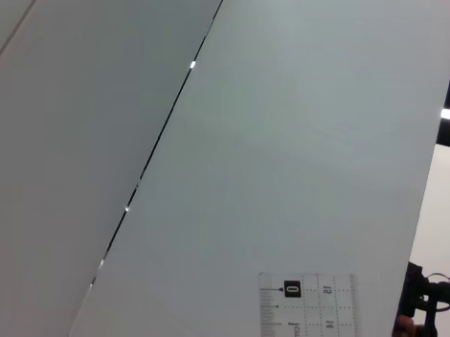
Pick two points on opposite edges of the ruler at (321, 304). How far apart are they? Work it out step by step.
True size ~ 12.3 cm
Edge pixels: (260, 304), (355, 304)
Size in the image = 355 - 260 = 95 px
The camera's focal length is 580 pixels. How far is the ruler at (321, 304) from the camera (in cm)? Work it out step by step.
Depth = focal length * true size / size in the image = 580 * 12.3 / 95 = 75.1 cm
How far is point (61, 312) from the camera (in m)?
0.784
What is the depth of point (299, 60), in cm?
94.9
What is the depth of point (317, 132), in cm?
88.8
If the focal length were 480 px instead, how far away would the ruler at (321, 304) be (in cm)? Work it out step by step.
Depth = focal length * true size / size in the image = 480 * 12.3 / 95 = 62.1 cm
